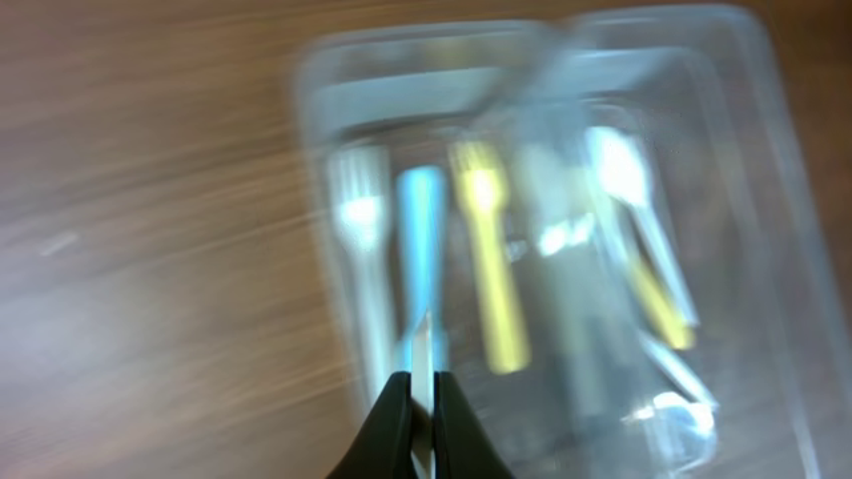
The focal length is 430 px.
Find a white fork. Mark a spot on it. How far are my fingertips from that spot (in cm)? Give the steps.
Where the fingertips would meet: pixel (422, 393), depth ≈ 9.5 cm
White fork: pixel (360, 173), depth ≈ 28.9 cm
Forward = object depth - fingertip depth = 28.9 - 9.5 = 19.4 cm
Right of the fingertips ≈ -4.4 cm
Down from the fingertips ≈ -7.8 cm
Total distance = √(forward² + right² + down²) = √(19.4² + (-4.4)² + (-7.8)²) = 21.4 cm
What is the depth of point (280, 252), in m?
0.271
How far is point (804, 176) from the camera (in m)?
0.391
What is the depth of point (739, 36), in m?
0.391
